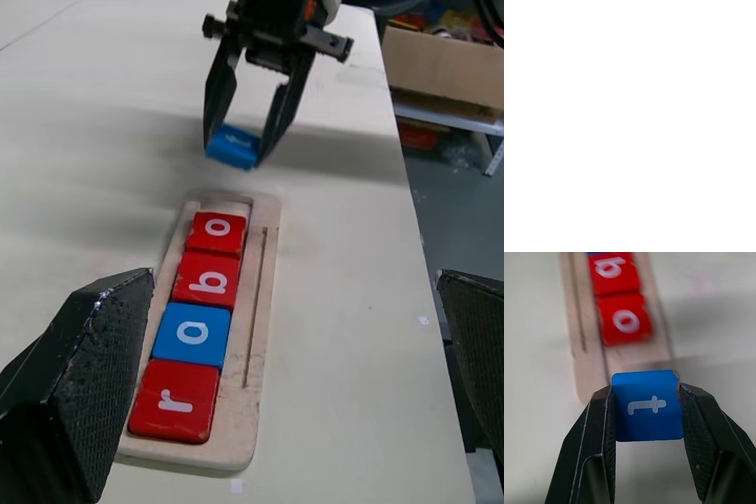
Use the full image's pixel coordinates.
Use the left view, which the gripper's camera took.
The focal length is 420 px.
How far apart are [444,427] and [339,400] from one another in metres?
0.05

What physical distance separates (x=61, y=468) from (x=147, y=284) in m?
0.05

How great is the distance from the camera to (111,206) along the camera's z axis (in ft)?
0.86

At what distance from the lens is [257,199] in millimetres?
279

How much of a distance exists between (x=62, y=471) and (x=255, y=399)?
0.413ft

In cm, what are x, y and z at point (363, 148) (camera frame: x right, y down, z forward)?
(9.5, -8.8, 35.4)

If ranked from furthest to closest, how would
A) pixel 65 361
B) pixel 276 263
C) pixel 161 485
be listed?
pixel 276 263, pixel 161 485, pixel 65 361

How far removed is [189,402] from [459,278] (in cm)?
12.1

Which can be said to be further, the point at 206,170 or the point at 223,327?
the point at 206,170

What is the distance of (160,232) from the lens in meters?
0.25

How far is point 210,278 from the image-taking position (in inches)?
8.64

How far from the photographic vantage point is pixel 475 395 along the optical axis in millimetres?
84

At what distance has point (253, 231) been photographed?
25.7 cm

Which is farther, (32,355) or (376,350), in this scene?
(376,350)

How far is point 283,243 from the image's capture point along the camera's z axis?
258mm

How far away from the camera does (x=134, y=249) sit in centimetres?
24.1

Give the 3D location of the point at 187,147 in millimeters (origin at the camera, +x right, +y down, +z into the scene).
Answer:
(-49, -80, 320)

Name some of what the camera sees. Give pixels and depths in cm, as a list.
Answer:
- wooden tray [255,346]: 19.9 cm
